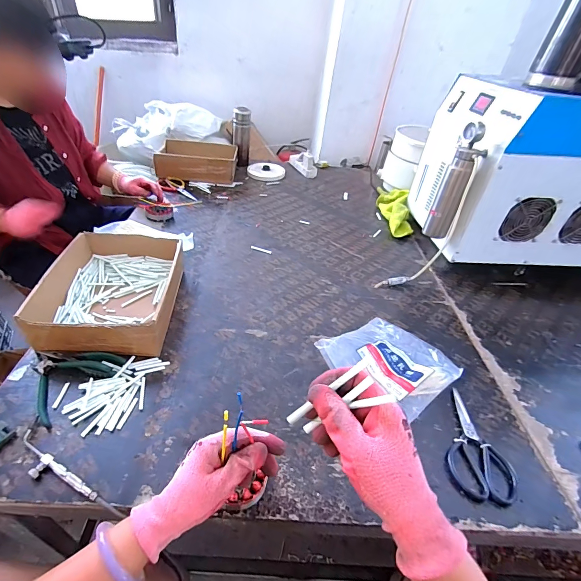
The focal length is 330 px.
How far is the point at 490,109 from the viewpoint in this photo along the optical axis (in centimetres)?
86.8

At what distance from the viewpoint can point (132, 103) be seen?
5.942 ft

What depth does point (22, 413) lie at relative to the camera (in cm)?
48.4

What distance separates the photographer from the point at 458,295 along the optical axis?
0.909 m

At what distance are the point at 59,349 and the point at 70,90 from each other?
5.570 feet

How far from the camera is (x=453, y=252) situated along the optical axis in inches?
37.03

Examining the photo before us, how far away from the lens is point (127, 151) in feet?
4.725

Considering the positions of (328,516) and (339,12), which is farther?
(339,12)

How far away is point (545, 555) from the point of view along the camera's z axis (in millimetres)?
911

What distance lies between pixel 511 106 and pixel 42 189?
1.214 metres

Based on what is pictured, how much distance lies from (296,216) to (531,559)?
1.201m

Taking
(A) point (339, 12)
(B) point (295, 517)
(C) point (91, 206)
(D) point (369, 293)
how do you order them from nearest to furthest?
1. (B) point (295, 517)
2. (D) point (369, 293)
3. (C) point (91, 206)
4. (A) point (339, 12)

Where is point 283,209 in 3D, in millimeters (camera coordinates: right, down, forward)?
(-30, -277, 1207)

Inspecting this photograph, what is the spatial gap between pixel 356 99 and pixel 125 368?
147.7 centimetres

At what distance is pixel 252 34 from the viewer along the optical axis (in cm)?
170.9

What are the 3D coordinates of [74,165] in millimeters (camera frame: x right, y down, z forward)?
(-696, -399, 1056)

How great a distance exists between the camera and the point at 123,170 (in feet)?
4.274

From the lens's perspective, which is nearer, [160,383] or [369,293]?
[160,383]

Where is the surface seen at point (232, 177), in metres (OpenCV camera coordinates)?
(-0.231, -0.431, 1.324)

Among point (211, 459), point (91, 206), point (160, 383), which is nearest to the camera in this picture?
point (211, 459)

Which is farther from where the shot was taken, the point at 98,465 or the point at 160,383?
the point at 160,383

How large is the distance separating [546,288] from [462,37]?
1.055 metres

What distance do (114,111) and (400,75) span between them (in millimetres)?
1429
